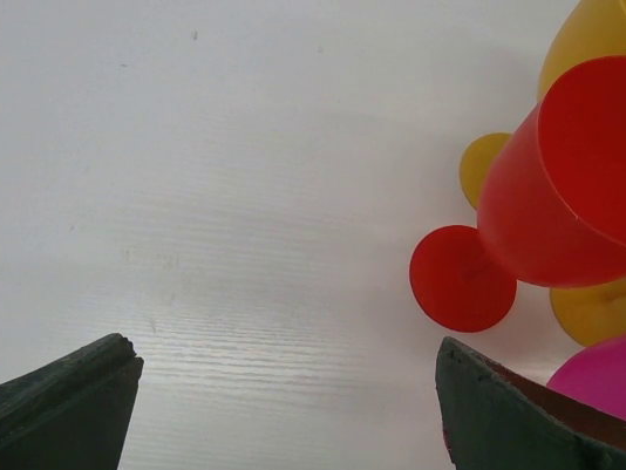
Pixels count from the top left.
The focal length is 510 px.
Is the red cup located at (x=619, y=184) beyond where the jaws end up after a 20 centimetres advance along their pointing direction? (Y/N)
N
Which way, and how far, should the hand shift sideways to be centered on the red cup located at (x=619, y=184)? (Unit: centimetres)
14.3 centimetres to the right
